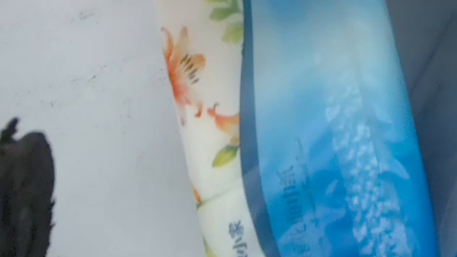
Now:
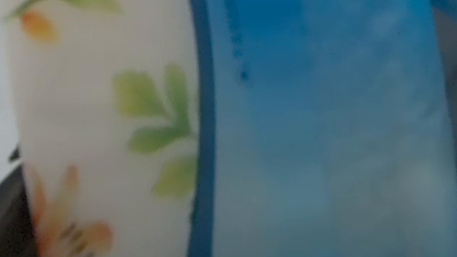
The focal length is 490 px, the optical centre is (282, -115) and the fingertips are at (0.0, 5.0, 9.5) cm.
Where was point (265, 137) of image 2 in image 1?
[276, 9]
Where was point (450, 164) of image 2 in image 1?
[384, 21]
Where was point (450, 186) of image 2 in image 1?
[384, 30]
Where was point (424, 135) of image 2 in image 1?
[361, 4]
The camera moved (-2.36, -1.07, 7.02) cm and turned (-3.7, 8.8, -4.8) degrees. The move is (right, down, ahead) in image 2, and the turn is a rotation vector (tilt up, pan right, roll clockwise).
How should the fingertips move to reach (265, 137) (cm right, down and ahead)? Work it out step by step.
In image 1: (276, 9)
Lens distortion: small
With the camera's turn undone = (276, 9) rotated by (3.7, -8.8, 4.8) degrees = (192, -27)
Parallax in y = -27 − 137 = -164 px
Pixels from centre = -27 − (-115) = 88 px
Depth = (focal length × move down − pixels from centre × move ahead) ÷ parallax = (490 × (-1.07) − 88 × 7.02) ÷ (-164) = (-524.3 − 617.76) ÷ (-164) = -1142.06 ÷ (-164) = 7.0 cm
Right of the camera ≈ -0.2 cm
Down from the camera ≈ 3.4 cm
From the fingertips = (right, down, depth) − fingertips = (-0.2, 3.4, 7.0) − (0.0, 5.0, 9.5) = (-0.2, -1.6, -2.5) cm
Between the fingers? no
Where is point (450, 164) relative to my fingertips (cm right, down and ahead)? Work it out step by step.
In image 1: (384, 21)
Lens distortion: small
With the camera's turn undone = (384, 21) rotated by (3.7, -8.8, 4.8) degrees = (296, -10)
Parallax in y = -10 − 164 = -174 px
Pixels from centre = -10 − (-115) = 105 px
Depth = (focal length × move down − pixels from centre × move ahead) ÷ parallax = (490 × (-1.07) − 105 × 7.02) ÷ (-174) = (-524.3 − 737.1) ÷ (-174) = -1261.4 ÷ (-174) = 7.2 cm
Right of the camera ≈ 2.5 cm
Down from the camera ≈ 3.9 cm
From the fingertips = (right, down, depth) − fingertips = (2.5, 3.9, 7.2) − (0.0, 5.0, 9.5) = (2.5, -1.1, -2.3) cm
Between the fingers? no
